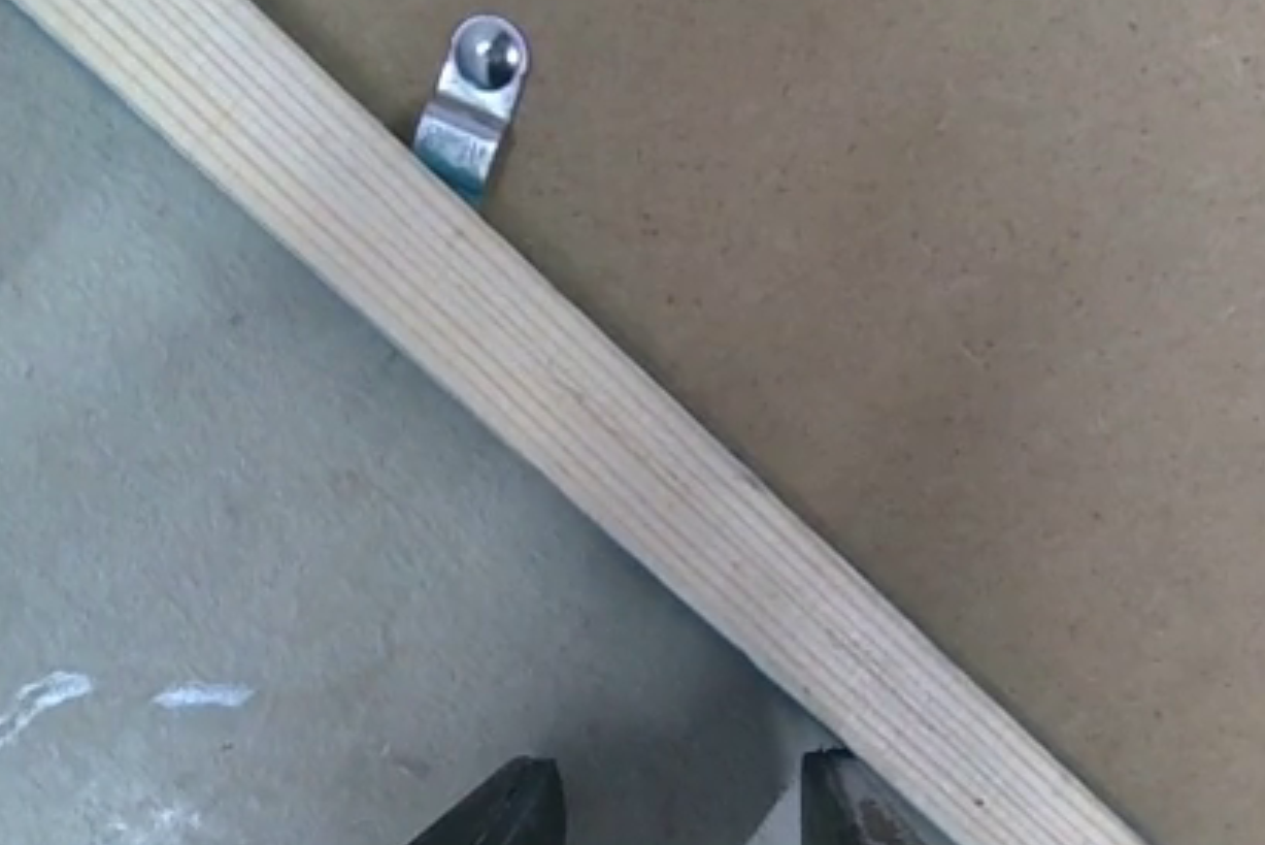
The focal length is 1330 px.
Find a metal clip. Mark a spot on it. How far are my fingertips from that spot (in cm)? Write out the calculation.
Where the fingertips would meet: at (679, 783), depth ≈ 14.8 cm
Metal clip: at (471, 109), depth ≈ 13.6 cm
Forward = object depth − fingertip depth = 13.6 − 14.8 = -1.2 cm
Right of the fingertips ≈ -2.1 cm
Down from the fingertips ≈ -7.1 cm
Distance = √(forward² + right² + down²) = √((-1.2)² + (-2.1)² + (-7.1)²) = 7.5 cm
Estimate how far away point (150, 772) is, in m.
0.141
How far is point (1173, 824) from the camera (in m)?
0.162
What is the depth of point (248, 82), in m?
0.129
